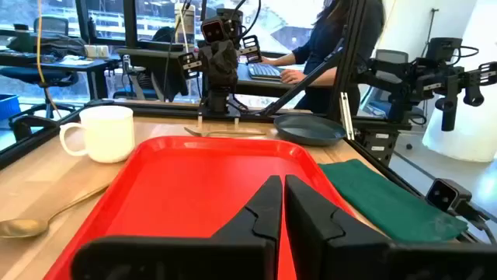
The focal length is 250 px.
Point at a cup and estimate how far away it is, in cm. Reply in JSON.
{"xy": [106, 124], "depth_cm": 44.0}
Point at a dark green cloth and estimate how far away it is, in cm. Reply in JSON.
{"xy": [408, 218], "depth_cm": 40.1}
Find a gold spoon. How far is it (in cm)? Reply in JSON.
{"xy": [18, 228], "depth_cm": 29.3}
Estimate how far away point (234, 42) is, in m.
0.603
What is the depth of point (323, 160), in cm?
58.2
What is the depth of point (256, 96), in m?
1.098
